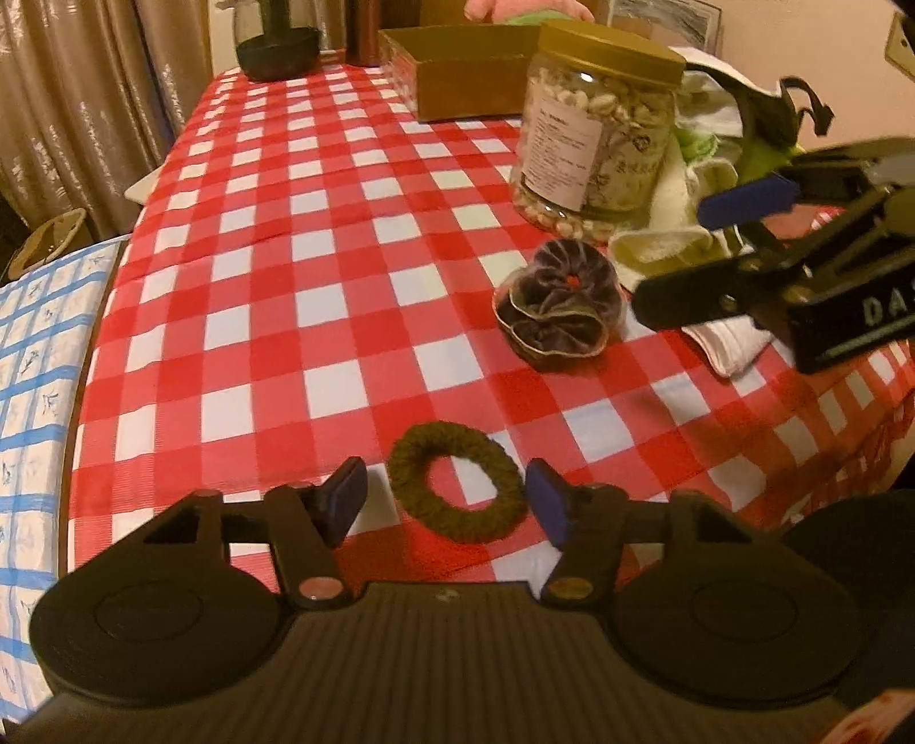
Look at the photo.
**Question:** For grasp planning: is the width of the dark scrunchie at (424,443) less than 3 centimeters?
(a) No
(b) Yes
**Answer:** a

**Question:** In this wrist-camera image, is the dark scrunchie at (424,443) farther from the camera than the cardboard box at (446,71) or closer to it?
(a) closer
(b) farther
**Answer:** a

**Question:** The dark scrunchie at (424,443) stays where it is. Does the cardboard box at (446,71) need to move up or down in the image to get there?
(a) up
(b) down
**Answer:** b

